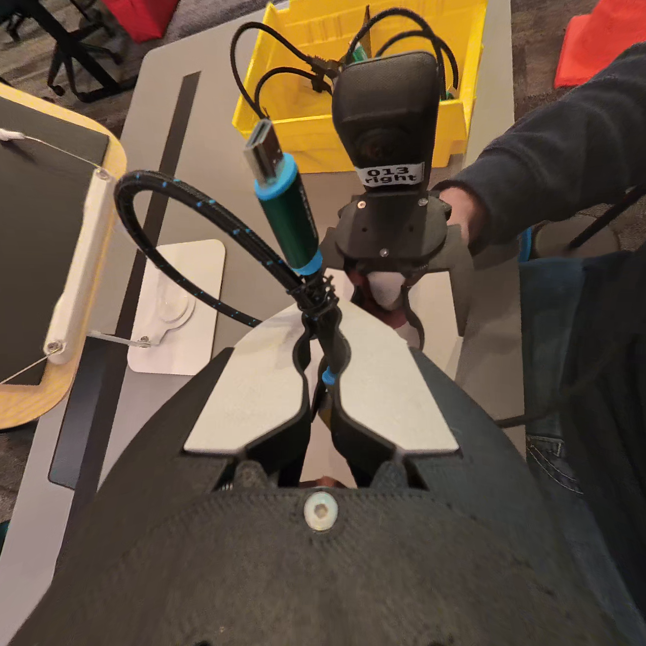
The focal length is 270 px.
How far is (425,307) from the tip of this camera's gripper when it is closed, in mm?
64

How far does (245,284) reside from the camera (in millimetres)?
425

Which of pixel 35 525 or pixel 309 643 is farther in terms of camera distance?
pixel 35 525

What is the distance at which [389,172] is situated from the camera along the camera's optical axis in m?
0.160

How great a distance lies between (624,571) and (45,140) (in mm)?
693

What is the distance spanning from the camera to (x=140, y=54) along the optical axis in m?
1.988

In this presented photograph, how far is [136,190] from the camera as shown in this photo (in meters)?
0.082

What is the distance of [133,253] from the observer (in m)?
0.517

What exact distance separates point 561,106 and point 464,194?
0.357 feet

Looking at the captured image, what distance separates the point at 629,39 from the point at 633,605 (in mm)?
1531

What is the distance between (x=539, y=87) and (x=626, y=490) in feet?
4.880

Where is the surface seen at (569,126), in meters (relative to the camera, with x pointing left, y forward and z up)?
(-0.207, 0.228, 0.165)

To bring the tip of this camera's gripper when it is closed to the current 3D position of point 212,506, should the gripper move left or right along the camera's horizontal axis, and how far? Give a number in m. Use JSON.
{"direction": "left", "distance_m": 0.020}

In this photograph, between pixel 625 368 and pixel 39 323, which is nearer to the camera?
pixel 625 368

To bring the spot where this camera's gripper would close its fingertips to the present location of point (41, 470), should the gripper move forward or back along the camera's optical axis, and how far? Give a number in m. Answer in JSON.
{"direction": "forward", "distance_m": 0.325}

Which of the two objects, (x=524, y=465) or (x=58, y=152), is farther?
(x=58, y=152)

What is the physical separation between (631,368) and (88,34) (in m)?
3.525

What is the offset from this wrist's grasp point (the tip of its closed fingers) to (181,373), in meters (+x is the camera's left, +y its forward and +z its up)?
(0.220, 0.278, -0.089)

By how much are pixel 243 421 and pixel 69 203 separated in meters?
0.365

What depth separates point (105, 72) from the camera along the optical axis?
6.053 feet

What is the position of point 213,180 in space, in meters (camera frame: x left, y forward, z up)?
(0.201, 0.495, 0.261)

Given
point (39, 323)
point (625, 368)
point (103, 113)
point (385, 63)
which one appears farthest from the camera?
point (103, 113)

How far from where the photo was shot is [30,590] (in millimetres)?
422

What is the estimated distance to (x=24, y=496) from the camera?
1.533ft

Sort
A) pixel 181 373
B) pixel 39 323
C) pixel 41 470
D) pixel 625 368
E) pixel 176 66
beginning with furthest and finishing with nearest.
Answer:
pixel 176 66 > pixel 41 470 > pixel 181 373 > pixel 39 323 > pixel 625 368

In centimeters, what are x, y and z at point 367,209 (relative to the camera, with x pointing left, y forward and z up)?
(-3.1, 18.7, 7.8)

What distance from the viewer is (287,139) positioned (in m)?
0.361
